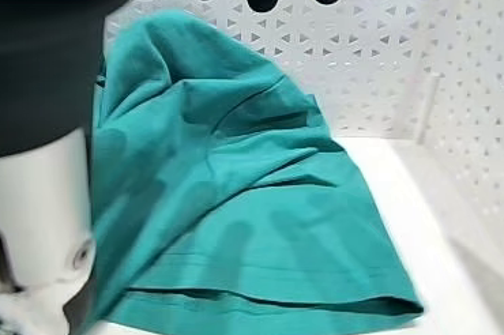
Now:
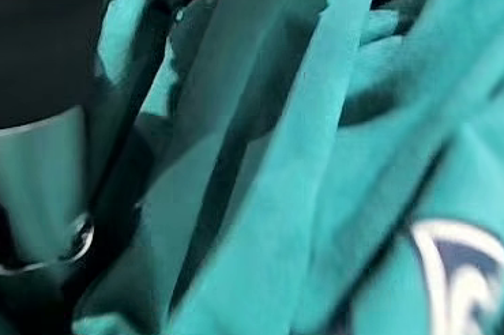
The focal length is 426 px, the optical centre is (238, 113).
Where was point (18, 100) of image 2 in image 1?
on the gripper
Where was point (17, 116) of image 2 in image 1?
on the gripper
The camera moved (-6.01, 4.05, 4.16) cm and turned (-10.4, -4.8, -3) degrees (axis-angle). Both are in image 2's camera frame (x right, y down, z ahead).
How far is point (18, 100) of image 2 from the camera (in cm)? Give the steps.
Same point in image 1: it moves with the camera, so can't triangulate
Depth by eye ~ 6.6 cm
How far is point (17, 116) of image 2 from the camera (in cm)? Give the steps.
Same point in image 1: it moves with the camera, so can't triangulate
Depth by eye ~ 6.8 cm
